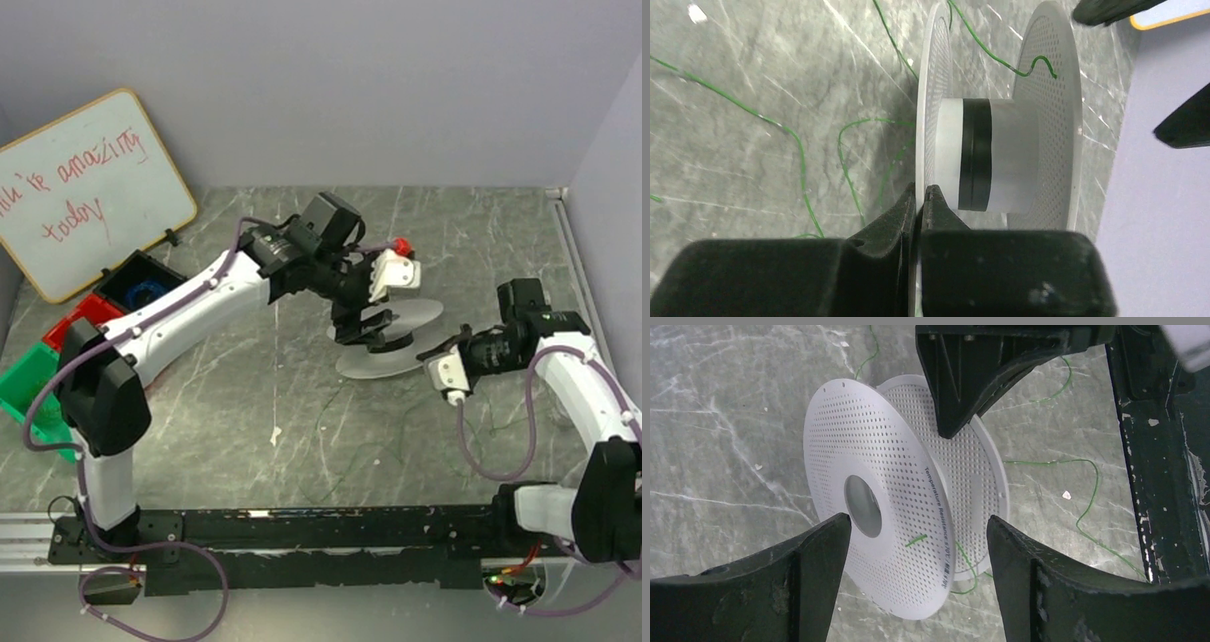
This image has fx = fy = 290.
Gripper aimed at the white perforated spool at pixel (868, 457), within 1.7 centimetres? True or false?
false
What's the remaining forward stroke to the white perforated spool at pixel (868, 457), in cm?
6.0 centimetres.
